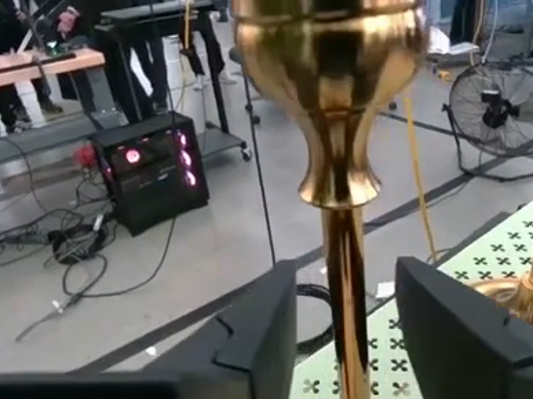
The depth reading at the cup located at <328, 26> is 0.071 metres.
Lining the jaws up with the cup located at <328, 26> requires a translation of 0.006 metres to the left and 0.056 metres up.
